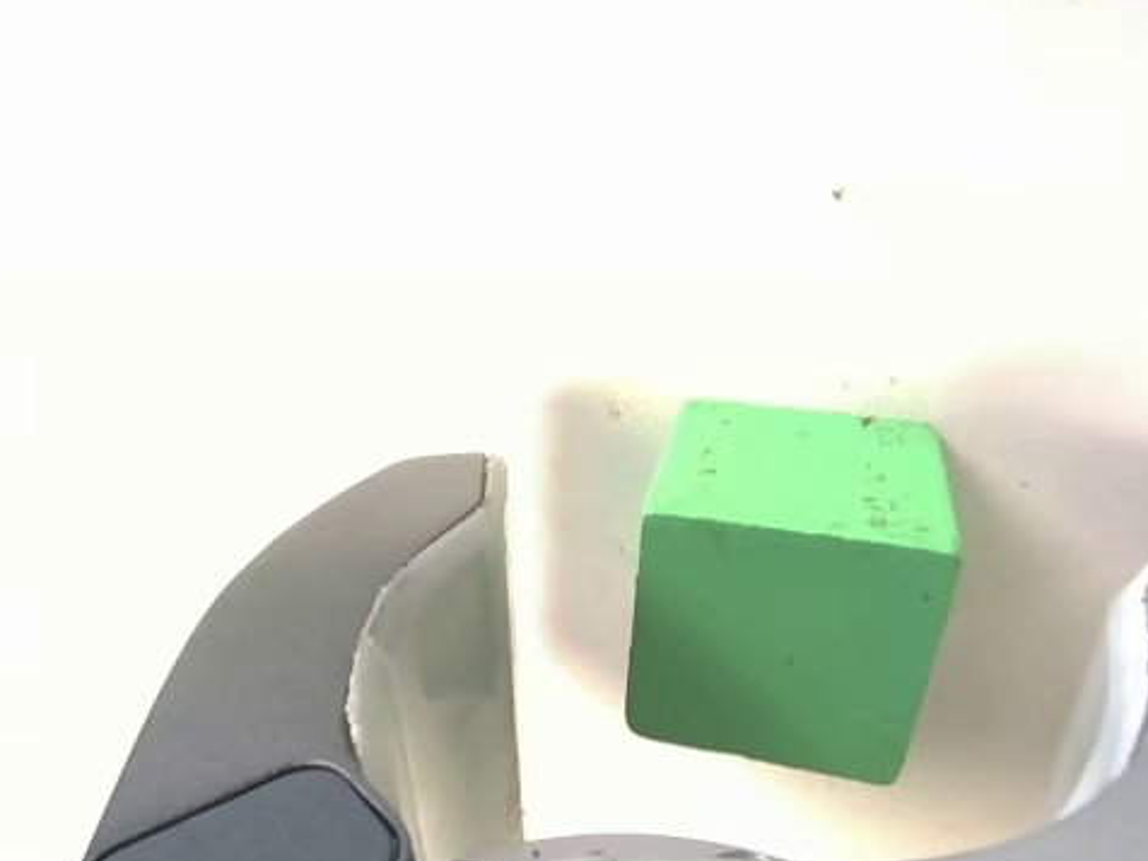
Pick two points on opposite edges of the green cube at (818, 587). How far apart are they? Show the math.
Actual span ≈ 3.8 cm
Endpoints: (643, 552), (946, 613)
Span in pixels = √((946 - 643)² + (613 - 552)²) = 309 px
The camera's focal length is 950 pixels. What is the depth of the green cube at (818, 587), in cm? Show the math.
Depth = focal length · actual span / span in pixels = 950 · 3.8 / 309 = 11.7 cm
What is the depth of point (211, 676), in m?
0.083
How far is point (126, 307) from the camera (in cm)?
18.2
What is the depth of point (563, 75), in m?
0.137
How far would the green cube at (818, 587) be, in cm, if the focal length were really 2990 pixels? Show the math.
Depth = focal length · actual span / span in pixels = 2990 · 3.8 / 309 = 36.8 cm
